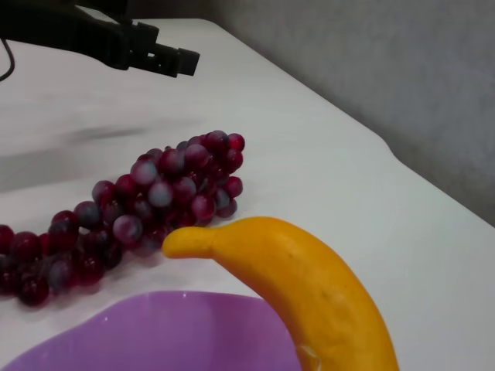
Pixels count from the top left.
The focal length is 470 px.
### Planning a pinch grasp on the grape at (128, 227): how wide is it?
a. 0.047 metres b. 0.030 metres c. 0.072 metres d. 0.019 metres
d

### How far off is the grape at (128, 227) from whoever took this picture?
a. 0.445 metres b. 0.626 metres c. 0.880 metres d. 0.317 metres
d

